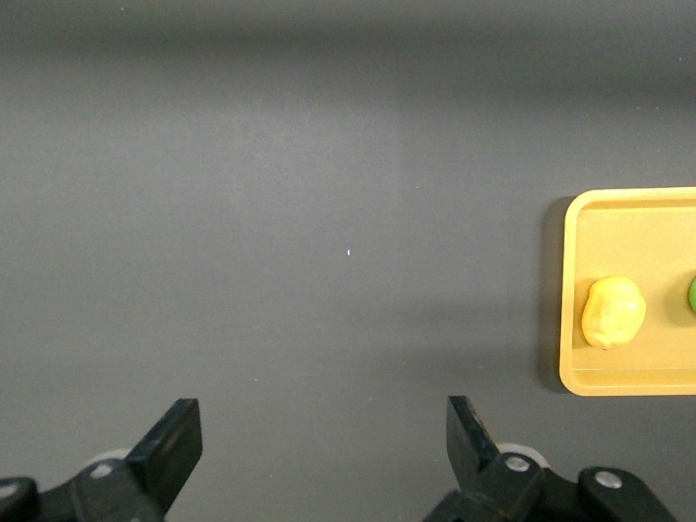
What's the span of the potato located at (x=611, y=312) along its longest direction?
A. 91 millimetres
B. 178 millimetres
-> A.
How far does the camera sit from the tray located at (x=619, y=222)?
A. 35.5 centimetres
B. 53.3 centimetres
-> B.
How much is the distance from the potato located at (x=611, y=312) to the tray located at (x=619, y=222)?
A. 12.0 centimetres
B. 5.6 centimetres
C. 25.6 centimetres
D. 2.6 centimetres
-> A.
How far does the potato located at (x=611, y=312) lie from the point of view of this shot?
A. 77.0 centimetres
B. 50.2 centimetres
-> B.
